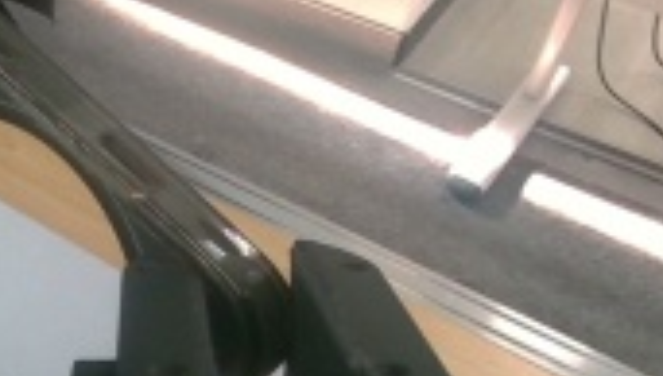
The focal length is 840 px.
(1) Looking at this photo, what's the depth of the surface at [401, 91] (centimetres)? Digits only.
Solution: 179.2
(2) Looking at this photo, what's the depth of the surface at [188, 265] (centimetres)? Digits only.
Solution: 10.1
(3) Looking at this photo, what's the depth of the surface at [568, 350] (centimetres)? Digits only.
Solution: 135.0
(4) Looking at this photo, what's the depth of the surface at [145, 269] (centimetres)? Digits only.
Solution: 9.8
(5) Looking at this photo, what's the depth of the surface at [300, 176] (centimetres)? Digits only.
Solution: 153.4
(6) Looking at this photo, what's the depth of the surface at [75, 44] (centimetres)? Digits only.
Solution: 171.0
